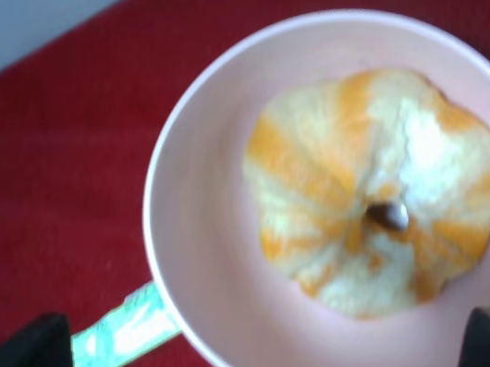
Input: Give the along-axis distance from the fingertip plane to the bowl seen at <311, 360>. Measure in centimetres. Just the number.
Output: 9.0
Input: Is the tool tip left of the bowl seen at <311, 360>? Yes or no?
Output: yes
